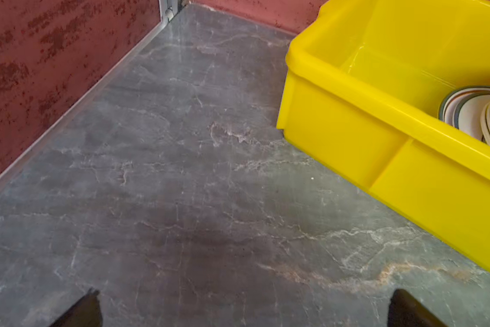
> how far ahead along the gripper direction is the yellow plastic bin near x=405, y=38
~0.325 m.
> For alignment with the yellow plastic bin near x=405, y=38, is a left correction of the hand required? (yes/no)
No.
